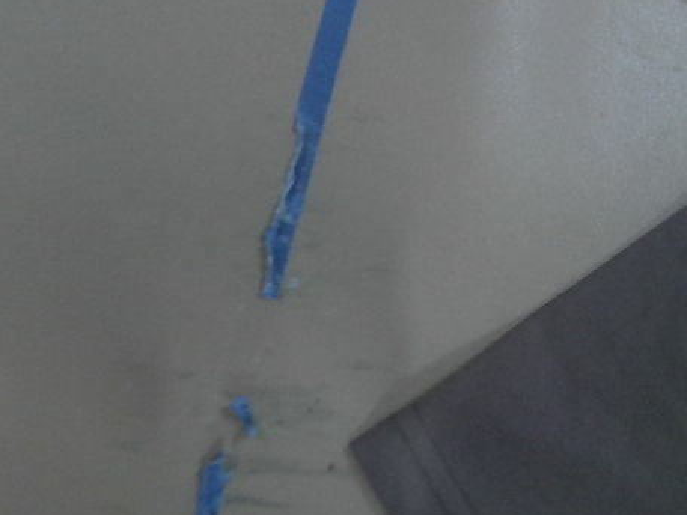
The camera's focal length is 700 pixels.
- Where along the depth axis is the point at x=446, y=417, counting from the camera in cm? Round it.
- Looks like 22cm.
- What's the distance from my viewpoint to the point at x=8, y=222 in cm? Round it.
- 21cm or so.
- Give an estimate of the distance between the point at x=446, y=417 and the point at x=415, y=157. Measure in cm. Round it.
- Roughly 8cm in a straight line.
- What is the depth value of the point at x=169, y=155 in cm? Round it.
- 22cm from the camera.
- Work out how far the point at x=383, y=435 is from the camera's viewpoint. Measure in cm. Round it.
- Close to 22cm.
